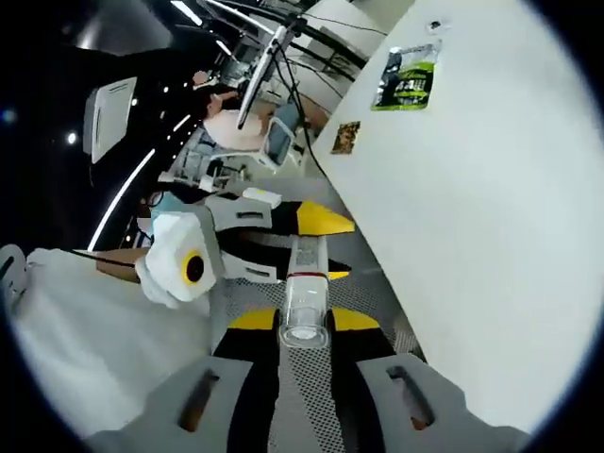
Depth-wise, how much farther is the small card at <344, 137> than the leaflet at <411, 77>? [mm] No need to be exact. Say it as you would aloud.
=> one hundred twenty-three millimetres
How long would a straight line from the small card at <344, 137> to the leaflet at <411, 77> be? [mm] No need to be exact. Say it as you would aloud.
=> one hundred sixty-two millimetres
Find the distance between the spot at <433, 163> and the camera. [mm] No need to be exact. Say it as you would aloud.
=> one hundred seventy-seven millimetres
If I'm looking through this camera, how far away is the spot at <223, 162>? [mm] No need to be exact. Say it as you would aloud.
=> four thousand twelve millimetres
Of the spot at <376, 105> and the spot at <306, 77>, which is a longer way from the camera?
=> the spot at <306, 77>
